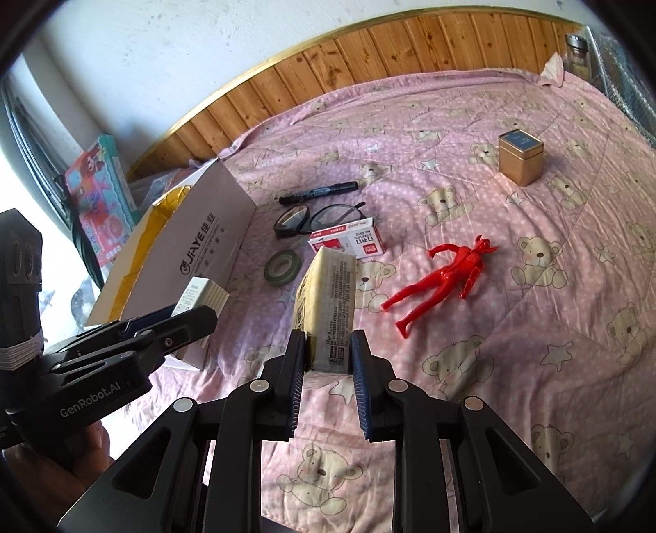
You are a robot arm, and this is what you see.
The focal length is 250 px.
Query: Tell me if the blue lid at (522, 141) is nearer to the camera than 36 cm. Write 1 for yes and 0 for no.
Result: 1
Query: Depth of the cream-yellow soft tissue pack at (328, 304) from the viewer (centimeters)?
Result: 12.9
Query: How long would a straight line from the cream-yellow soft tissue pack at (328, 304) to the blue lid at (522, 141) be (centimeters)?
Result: 28.9
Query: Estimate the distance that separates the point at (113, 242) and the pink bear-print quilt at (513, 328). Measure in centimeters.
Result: 114.7
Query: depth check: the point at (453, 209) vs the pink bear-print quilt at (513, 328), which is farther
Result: point at (453, 209)
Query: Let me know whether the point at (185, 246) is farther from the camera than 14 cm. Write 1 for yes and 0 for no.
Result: 1
